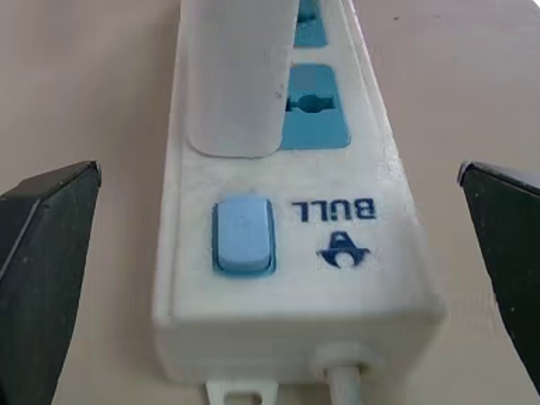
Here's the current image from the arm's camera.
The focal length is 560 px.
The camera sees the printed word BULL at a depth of 117mm.
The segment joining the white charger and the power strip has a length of 47mm.
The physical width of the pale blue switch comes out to 12mm.
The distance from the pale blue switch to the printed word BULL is 21mm.
